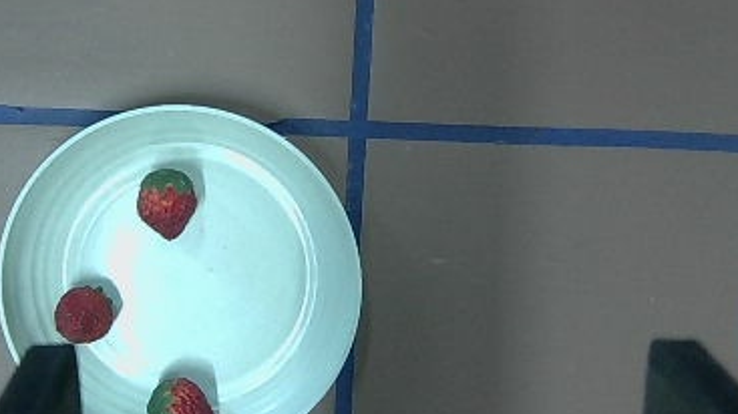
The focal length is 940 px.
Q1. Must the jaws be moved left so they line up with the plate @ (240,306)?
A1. yes

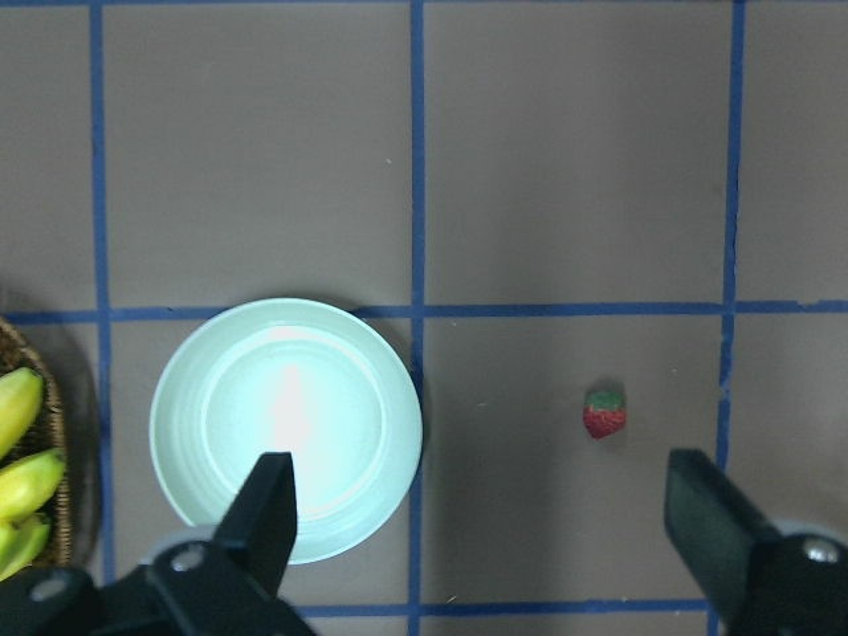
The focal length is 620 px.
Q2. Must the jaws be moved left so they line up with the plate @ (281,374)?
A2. yes

